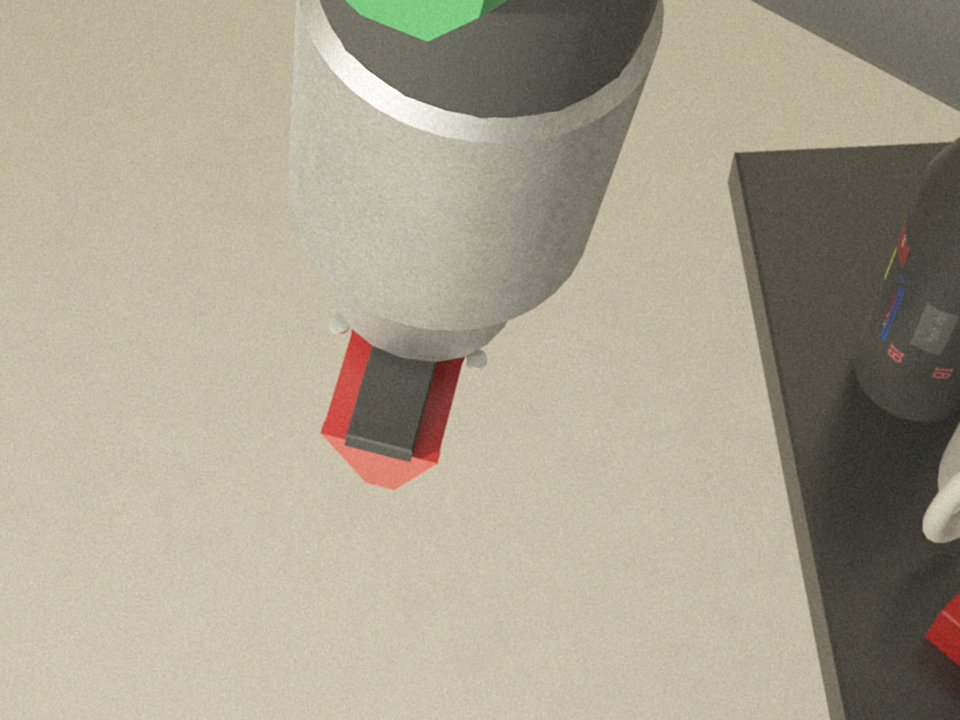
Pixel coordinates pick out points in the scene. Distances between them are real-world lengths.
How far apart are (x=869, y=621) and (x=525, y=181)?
1.611 ft

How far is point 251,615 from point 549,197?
1.45m

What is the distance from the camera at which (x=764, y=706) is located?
1637 millimetres

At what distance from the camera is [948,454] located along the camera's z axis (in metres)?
0.74

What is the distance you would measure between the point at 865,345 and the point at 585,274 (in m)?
1.15

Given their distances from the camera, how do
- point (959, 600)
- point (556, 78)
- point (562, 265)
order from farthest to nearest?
1. point (959, 600)
2. point (562, 265)
3. point (556, 78)

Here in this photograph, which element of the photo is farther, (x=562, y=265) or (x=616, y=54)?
(x=562, y=265)

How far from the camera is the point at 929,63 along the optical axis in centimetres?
16.1

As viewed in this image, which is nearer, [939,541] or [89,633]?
[939,541]

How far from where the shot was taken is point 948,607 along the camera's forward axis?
0.69 m

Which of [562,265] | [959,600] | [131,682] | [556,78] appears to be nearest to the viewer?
[556,78]

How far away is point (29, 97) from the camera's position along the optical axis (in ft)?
6.75

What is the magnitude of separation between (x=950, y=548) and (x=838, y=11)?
2.005 feet

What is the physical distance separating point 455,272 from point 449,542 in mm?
1439

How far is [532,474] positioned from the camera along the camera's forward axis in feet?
5.83

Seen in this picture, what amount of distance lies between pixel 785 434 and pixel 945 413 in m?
0.08

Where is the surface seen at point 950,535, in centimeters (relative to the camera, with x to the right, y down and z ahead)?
(20.6, 7.7, 70.7)

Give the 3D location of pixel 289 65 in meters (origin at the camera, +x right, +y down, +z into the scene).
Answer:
(-0.247, -0.382, 2.091)

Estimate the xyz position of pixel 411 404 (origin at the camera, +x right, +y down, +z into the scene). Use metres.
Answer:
(-0.015, 0.010, 0.360)

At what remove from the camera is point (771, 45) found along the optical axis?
2.12 m

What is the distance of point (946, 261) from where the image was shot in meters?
0.68

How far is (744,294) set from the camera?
6.253 ft
